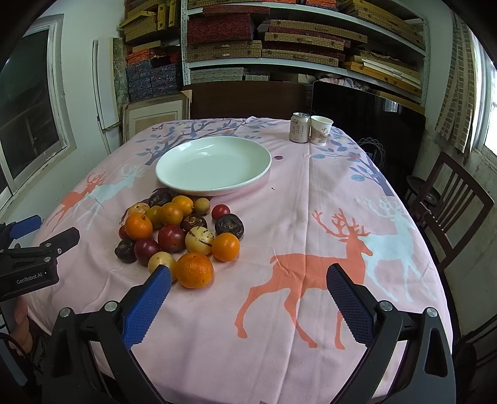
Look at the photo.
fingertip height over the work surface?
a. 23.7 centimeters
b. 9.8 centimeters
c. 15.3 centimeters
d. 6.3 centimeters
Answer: b. 9.8 centimeters
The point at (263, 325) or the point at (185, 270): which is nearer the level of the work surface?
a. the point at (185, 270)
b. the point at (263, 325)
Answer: b. the point at (263, 325)
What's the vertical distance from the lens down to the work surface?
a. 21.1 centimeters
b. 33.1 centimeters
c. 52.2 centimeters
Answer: a. 21.1 centimeters
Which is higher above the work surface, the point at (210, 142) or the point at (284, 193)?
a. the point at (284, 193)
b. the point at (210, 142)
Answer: b. the point at (210, 142)
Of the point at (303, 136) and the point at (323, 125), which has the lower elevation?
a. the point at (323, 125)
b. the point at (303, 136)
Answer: b. the point at (303, 136)
